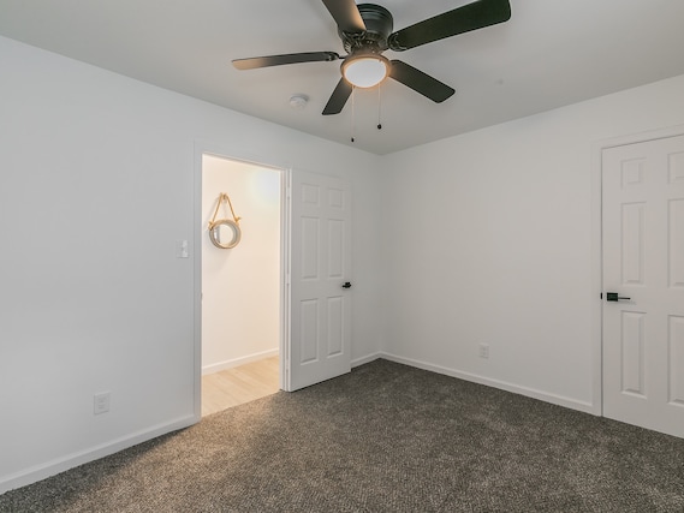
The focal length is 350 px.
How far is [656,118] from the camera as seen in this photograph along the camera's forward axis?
2418 millimetres

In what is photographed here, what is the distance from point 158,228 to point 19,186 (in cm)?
74

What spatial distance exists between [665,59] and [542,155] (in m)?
0.95

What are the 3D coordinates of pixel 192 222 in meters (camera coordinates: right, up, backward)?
(-1.12, 0.25, -2.66)

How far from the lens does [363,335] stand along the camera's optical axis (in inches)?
159

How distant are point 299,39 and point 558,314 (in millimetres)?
2790

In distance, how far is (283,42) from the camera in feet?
6.43

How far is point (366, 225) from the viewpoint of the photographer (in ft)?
13.4

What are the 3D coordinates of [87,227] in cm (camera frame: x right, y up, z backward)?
(-158, 18, -221)

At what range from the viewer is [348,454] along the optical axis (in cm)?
221

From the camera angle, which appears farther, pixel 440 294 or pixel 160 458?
pixel 440 294

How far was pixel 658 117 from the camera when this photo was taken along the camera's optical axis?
2412 mm

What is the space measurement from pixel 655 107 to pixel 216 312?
4253 millimetres

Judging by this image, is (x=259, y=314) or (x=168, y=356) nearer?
(x=168, y=356)

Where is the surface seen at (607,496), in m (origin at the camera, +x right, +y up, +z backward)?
(1.38, -1.25, -1.80)

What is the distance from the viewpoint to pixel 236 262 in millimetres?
4135

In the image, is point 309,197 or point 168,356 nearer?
point 168,356

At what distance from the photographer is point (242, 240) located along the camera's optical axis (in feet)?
13.8

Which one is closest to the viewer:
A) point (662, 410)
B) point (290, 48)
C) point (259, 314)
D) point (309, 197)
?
point (290, 48)

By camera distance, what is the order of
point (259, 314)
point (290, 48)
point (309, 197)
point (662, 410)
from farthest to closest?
point (259, 314)
point (309, 197)
point (662, 410)
point (290, 48)

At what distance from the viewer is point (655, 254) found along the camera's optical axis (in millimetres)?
2437

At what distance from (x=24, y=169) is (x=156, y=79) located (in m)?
0.97

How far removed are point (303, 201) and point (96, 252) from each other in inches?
66.8
